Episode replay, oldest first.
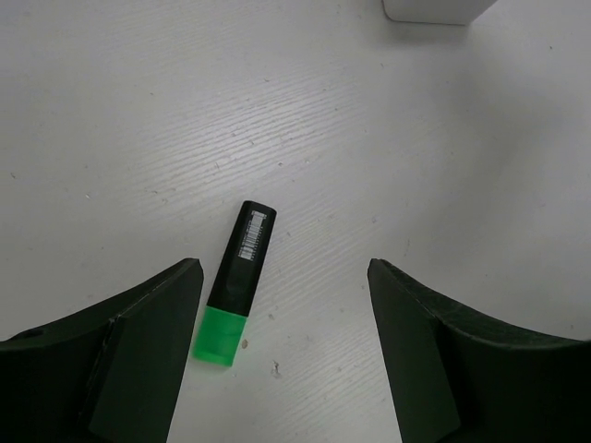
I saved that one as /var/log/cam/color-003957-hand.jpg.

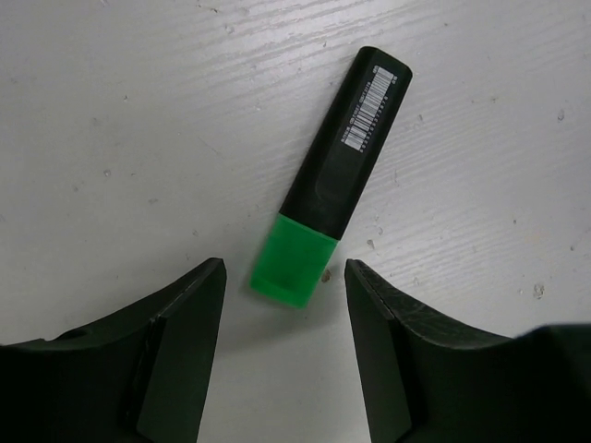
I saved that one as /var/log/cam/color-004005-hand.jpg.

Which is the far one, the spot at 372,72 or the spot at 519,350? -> The spot at 372,72
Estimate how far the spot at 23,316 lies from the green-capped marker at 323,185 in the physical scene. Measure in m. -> About 0.132 meters
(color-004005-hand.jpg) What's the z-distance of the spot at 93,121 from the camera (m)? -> About 0.136 meters
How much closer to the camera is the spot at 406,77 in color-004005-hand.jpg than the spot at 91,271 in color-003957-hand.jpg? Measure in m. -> 0.079 meters
